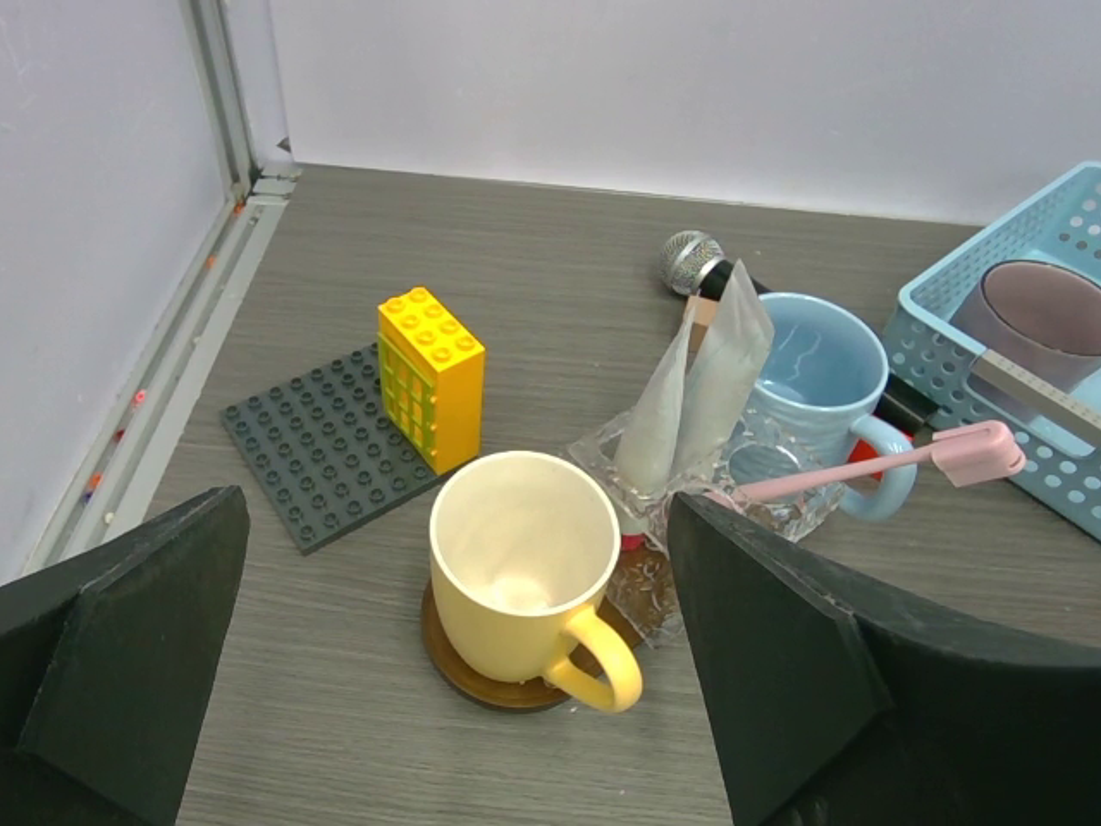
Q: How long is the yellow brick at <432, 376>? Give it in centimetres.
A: 10.9 cm
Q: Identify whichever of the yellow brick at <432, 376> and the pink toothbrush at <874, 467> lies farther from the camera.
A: the yellow brick
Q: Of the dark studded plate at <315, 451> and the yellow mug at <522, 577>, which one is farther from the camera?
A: the dark studded plate
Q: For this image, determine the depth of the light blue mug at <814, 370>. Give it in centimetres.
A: 46.0 cm
